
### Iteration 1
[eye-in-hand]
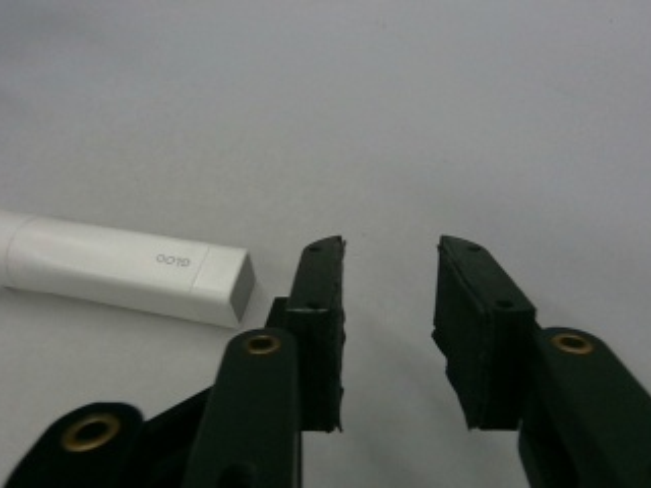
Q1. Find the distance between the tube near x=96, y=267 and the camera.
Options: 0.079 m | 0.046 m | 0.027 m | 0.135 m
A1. 0.135 m

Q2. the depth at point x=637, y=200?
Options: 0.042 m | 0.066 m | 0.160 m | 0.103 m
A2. 0.160 m

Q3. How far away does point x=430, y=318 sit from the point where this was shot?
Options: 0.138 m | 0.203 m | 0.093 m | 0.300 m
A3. 0.138 m

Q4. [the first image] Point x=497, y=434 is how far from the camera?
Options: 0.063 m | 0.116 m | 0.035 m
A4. 0.116 m

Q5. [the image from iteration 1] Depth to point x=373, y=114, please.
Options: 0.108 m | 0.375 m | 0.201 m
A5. 0.201 m


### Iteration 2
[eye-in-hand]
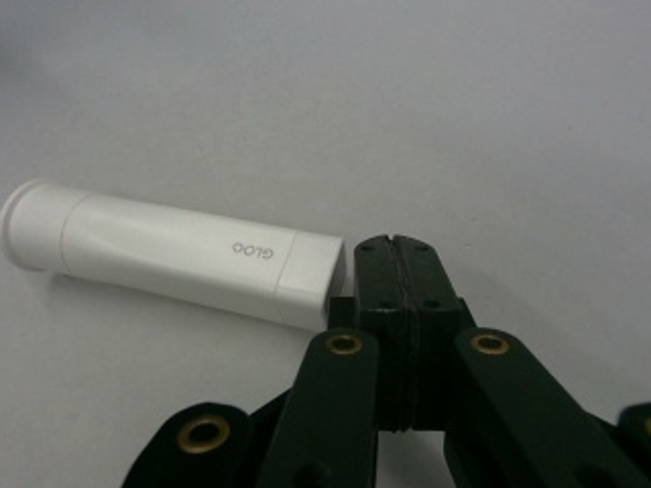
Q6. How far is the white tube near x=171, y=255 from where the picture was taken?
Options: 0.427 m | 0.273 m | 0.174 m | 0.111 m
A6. 0.111 m

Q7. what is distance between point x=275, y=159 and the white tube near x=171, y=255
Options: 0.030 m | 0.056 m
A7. 0.056 m

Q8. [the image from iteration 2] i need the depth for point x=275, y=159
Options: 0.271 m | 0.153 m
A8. 0.153 m

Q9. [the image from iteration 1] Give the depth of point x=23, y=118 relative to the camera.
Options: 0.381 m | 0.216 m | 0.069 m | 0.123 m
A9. 0.216 m

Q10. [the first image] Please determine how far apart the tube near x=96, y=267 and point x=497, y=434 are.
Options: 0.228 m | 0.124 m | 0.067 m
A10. 0.124 m

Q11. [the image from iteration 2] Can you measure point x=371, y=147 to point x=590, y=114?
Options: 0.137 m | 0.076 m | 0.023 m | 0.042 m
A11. 0.076 m

